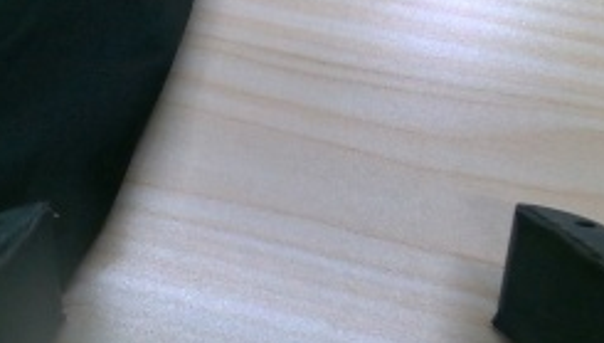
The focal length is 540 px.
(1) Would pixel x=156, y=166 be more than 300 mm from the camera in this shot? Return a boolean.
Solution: False
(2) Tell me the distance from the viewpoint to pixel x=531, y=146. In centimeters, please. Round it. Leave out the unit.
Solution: 13
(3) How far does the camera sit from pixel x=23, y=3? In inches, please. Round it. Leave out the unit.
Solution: 5
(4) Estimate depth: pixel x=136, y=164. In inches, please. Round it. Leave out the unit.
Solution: 5
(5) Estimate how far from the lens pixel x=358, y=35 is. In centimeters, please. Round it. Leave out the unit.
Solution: 14
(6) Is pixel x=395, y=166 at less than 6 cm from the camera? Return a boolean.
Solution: False
